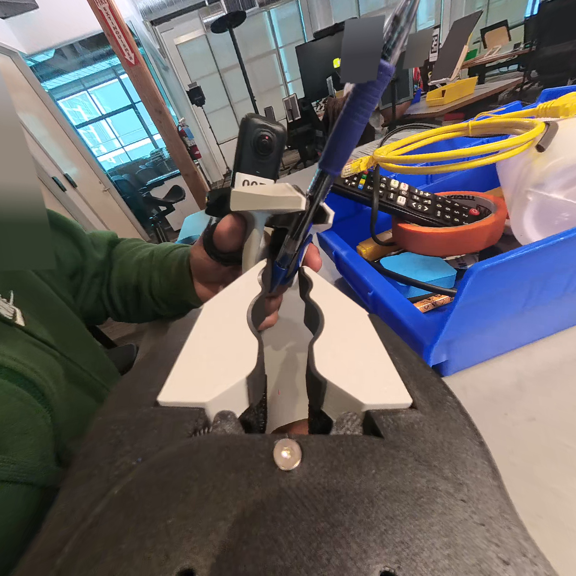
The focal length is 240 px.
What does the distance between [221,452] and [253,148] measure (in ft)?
0.806

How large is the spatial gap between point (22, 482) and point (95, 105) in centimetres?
598.0

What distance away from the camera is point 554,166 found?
0.140 metres

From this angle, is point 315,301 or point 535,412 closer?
point 315,301

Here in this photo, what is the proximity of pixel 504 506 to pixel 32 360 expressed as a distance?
300 millimetres

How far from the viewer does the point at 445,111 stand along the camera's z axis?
179.4cm

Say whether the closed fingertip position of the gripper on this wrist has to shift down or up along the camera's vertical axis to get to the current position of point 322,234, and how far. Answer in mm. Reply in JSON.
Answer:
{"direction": "up", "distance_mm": 45}

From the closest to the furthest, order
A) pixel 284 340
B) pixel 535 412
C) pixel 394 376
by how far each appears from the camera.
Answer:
pixel 394 376 < pixel 535 412 < pixel 284 340

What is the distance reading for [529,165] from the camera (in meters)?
0.163

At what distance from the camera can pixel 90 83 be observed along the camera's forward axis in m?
3.957

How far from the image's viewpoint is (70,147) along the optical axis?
9.996ft

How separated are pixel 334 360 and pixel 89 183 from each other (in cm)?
426.8

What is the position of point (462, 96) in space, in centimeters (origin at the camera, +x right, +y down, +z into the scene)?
(141.5, -155.4, 196.0)

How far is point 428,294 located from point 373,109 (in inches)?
6.74

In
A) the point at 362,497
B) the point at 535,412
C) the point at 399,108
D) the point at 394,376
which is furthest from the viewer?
the point at 399,108

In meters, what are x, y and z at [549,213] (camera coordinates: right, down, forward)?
(0.161, -0.046, 0.149)

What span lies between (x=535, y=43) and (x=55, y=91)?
6.250 meters

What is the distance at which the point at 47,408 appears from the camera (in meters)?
0.194

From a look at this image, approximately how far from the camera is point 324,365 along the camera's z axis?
0.242 feet

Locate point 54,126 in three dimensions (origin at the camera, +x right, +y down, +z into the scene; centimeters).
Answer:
(-280.7, -194.0, 290.8)

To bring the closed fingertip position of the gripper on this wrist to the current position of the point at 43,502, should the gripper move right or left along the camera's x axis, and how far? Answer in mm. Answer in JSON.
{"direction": "left", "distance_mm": 170}

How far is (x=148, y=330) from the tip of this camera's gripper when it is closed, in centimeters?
26.1

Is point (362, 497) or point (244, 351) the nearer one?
point (362, 497)

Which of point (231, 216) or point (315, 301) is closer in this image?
point (315, 301)

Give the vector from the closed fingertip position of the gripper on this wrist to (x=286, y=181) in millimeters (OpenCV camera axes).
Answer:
(-3, -303, 571)

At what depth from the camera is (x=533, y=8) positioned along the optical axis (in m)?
3.997

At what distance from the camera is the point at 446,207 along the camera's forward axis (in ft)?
0.778
